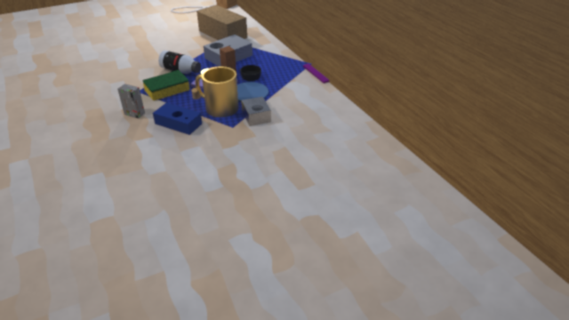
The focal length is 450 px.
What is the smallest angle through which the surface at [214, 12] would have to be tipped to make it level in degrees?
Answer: 1°
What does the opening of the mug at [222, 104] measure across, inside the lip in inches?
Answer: 2.9 inches
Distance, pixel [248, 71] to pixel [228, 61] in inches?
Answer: 2.7 inches
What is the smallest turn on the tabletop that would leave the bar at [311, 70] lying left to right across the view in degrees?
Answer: 61°
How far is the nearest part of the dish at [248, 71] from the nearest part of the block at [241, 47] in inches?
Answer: 2.7 inches
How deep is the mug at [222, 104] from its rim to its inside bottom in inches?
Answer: 3.6 inches
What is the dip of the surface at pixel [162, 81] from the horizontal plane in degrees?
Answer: 0°
